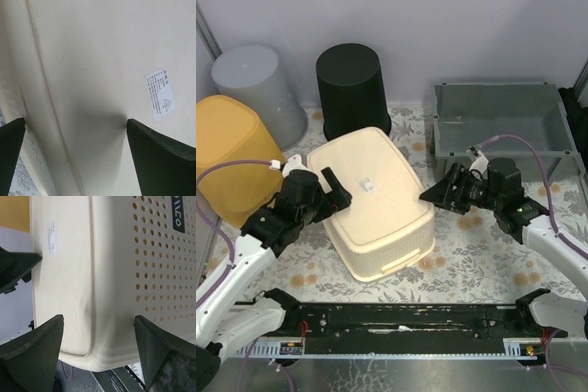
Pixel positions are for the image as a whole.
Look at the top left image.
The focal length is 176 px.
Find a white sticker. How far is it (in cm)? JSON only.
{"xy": [159, 94], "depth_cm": 16.5}
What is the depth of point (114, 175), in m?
0.14
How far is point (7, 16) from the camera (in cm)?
10.6
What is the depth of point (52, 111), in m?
0.12
